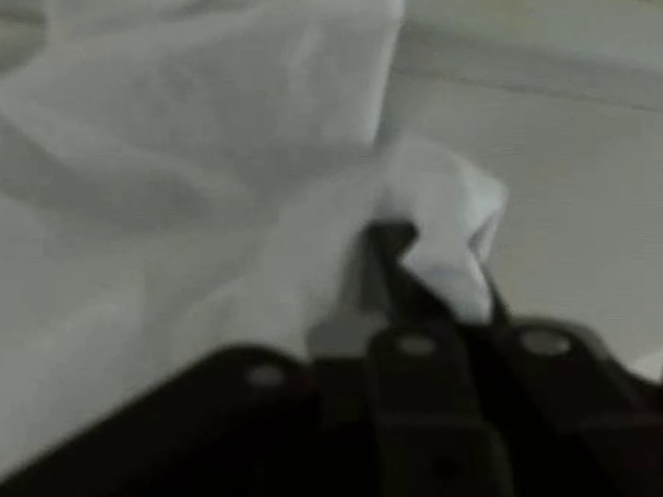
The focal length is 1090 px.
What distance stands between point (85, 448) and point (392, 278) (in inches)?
2.25

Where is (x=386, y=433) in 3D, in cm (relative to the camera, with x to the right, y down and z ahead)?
(0.5, 1.7, 10.5)

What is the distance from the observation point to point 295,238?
159 mm

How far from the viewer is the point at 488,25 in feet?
0.487

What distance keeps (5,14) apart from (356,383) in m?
0.058

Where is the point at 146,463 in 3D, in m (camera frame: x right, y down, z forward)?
(-0.018, 0.020, 0.104)

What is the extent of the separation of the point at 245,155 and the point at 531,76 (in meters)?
0.045

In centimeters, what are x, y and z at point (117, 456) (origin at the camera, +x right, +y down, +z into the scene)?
(-2.1, 2.0, 10.6)

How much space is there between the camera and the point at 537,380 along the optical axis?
4.89 inches

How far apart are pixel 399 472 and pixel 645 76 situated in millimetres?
94

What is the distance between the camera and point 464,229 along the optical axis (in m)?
0.159

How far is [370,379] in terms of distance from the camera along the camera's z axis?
12.2 cm

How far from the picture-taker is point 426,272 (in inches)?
5.96

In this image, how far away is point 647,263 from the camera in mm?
261

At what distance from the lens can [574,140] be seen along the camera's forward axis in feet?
0.604

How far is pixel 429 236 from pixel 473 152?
0.024 m

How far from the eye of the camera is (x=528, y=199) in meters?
0.203

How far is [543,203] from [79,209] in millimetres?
97
